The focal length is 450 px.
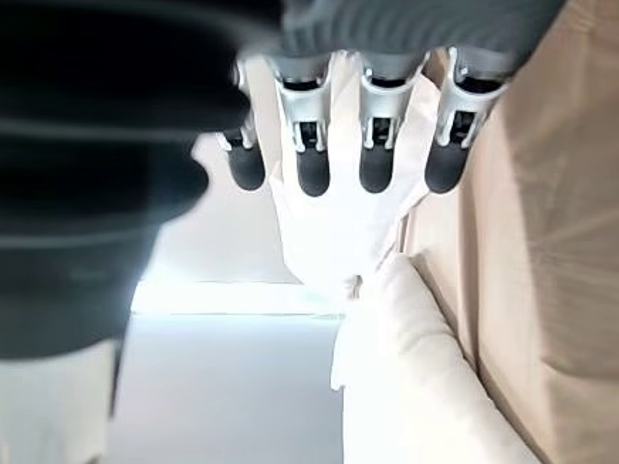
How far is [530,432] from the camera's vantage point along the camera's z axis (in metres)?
0.436

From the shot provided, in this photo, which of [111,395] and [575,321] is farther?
[575,321]

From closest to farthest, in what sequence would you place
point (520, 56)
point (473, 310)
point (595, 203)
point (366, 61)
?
1. point (520, 56)
2. point (366, 61)
3. point (595, 203)
4. point (473, 310)

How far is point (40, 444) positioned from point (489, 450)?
0.461 m

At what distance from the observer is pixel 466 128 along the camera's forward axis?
13.7 cm

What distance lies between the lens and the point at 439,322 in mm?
629

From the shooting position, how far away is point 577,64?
1.817 feet

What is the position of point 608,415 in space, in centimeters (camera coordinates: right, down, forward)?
(27.8, 17.1, 40.9)

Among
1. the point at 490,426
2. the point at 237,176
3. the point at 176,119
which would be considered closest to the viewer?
the point at 176,119

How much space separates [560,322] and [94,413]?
484 millimetres

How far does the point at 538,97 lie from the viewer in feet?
1.821

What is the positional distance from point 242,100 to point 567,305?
485mm

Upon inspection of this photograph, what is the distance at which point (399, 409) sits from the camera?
0.568 meters

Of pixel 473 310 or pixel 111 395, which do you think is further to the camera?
pixel 473 310

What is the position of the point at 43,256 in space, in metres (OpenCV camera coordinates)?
(-0.036, 0.003, 0.060)

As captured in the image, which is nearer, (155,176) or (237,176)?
(155,176)

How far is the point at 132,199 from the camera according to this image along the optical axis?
6.4cm

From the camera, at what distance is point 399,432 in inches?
22.13

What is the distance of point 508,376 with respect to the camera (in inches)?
19.02

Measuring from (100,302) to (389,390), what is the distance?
59.5 cm

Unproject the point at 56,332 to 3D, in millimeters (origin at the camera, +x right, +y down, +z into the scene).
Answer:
(-36, 14, 63)

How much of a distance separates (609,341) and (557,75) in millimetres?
318

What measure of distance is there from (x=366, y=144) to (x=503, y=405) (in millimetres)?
427
